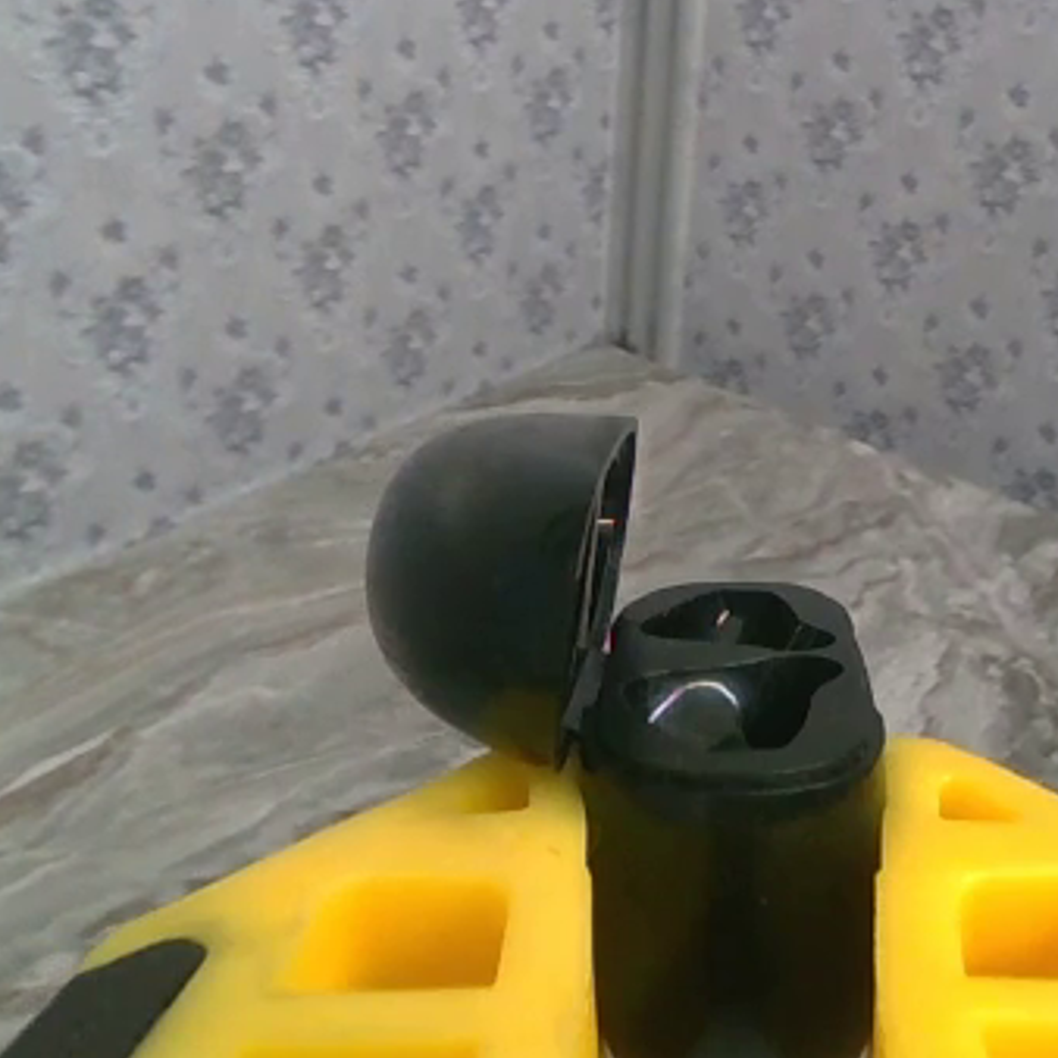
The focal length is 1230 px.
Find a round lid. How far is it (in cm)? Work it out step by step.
Location: (499, 527)
Opposite edges: (465, 731), (518, 413)
Span in the image = √((518 - 465)² + (731 - 413)²) = 322 px
True span ≈ 2.2 cm
Distance from the camera = focal length · true span / span in the image = 1230 · 2.2 / 322 = 8.4 cm
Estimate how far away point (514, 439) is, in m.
0.09
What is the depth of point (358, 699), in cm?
49.6
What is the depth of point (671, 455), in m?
0.71
